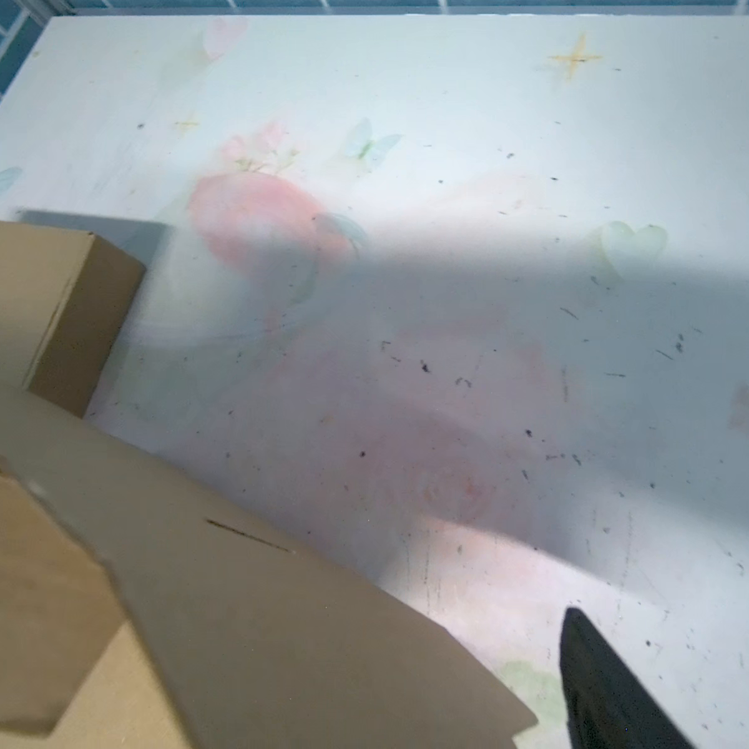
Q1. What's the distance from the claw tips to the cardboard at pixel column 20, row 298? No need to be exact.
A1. 0.40 metres.

